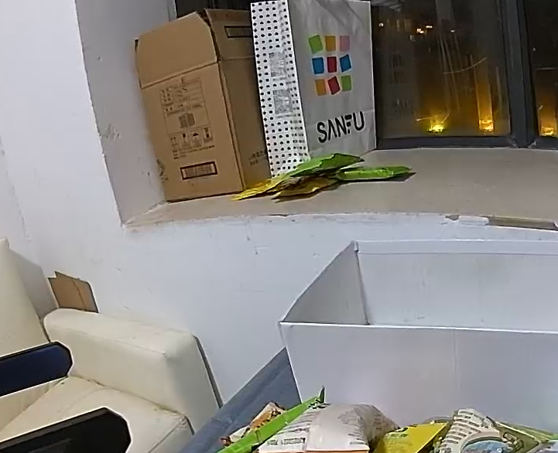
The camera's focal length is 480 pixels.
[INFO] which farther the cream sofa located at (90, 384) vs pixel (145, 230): cream sofa located at (90, 384)
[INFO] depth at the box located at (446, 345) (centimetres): 35.3
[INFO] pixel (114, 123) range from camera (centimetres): 100.3
